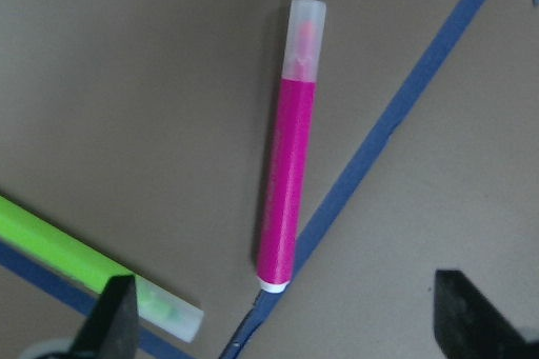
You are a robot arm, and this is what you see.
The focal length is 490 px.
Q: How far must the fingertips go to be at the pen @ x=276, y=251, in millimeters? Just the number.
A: 59
